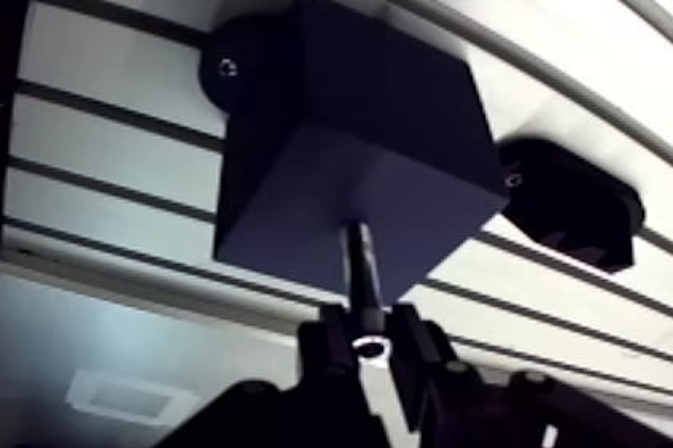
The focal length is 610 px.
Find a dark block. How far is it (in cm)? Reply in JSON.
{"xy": [361, 140], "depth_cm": 16.6}
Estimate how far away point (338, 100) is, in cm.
17.0
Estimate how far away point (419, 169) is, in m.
0.174
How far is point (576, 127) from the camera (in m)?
0.243
